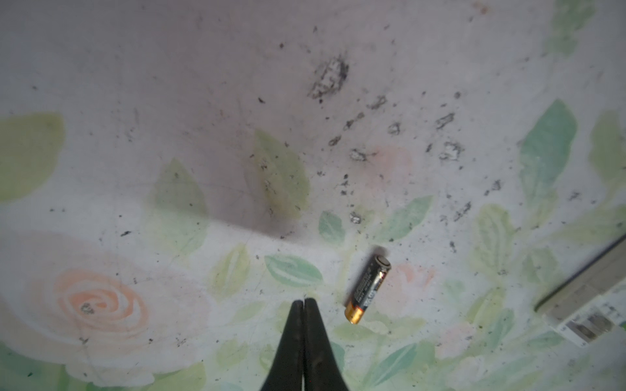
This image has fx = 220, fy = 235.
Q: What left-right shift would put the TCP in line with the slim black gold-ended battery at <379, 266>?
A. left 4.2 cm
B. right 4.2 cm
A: B
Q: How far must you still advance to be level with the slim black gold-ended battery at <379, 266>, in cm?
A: 2.9 cm
